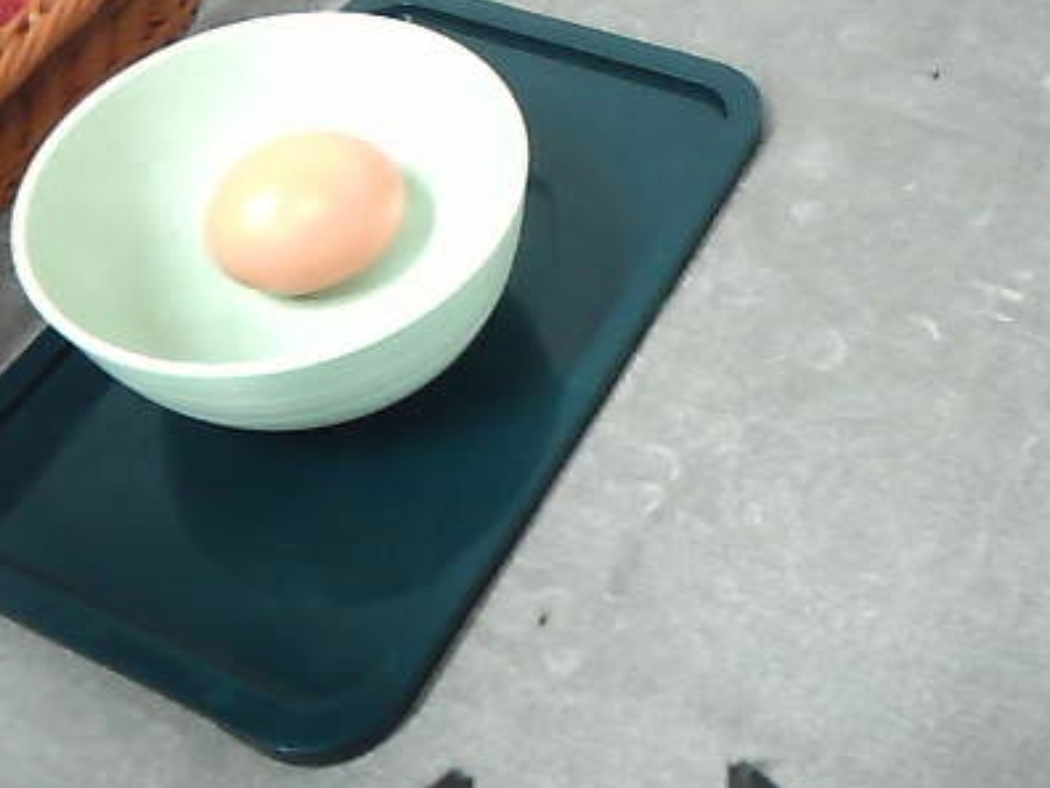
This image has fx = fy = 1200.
Is a small rightward camera yaw a good way to centre the tray at (287, 582)?
No
Rotating the image by a half turn, which half holds the green bowl at (115, 269), right or left?
Right
Which way, right or left, is the wrong direction to pan the camera to centre the green bowl at (115, 269)?
Right
